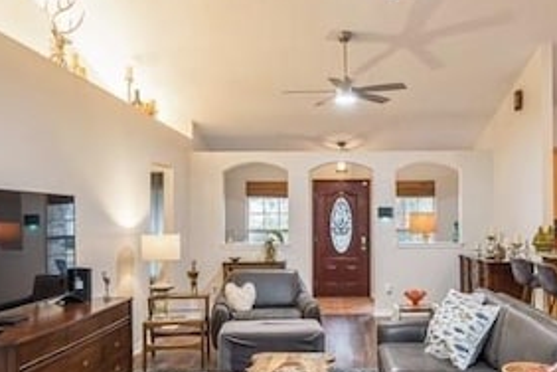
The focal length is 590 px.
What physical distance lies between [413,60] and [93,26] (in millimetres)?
3348

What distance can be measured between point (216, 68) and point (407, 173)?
15.7 ft

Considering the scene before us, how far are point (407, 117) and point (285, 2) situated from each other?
11.6 feet

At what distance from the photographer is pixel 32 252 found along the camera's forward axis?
12.0ft

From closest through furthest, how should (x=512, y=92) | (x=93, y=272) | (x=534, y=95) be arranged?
1. (x=93, y=272)
2. (x=534, y=95)
3. (x=512, y=92)

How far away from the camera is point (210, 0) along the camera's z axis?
5551mm

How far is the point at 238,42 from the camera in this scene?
6.33 metres

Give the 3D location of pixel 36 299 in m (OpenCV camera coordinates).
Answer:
(-1.45, 0.70, 3.68)

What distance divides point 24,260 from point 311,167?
5460 millimetres

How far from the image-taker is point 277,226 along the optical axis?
10722 millimetres

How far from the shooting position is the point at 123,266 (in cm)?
587

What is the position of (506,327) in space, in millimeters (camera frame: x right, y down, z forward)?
(1313, 809, 3210)

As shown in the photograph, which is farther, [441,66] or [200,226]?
[200,226]

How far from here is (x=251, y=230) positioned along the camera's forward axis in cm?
1075

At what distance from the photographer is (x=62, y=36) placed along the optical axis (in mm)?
4987

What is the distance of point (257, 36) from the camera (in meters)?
6.16

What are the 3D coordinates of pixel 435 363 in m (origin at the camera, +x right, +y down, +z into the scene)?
(0.95, 1.07, 3.41)

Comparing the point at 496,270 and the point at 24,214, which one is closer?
the point at 24,214

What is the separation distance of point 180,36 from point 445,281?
4.88 metres

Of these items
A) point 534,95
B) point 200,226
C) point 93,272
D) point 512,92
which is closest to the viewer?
point 93,272

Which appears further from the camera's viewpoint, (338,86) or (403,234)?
(403,234)

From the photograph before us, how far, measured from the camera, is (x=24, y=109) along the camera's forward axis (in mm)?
4137

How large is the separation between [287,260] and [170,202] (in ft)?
6.13
